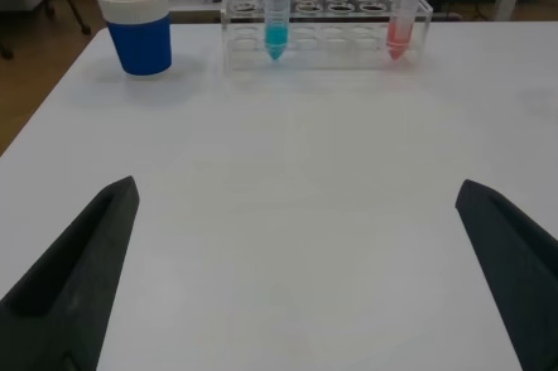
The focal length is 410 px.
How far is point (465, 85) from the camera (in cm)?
47.3
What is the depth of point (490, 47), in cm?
55.3
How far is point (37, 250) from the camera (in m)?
0.294
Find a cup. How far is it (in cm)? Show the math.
Location: (150, 43)
Endpoints: (109, 30), (169, 27)
Apparent size = √((169 − 109)² + (30 − 27)²) = 60 px
Actual size ≈ 6.5 cm
Depth = focal length × actual size / apparent size = 410 × 6.5 / 60 = 44.4 cm
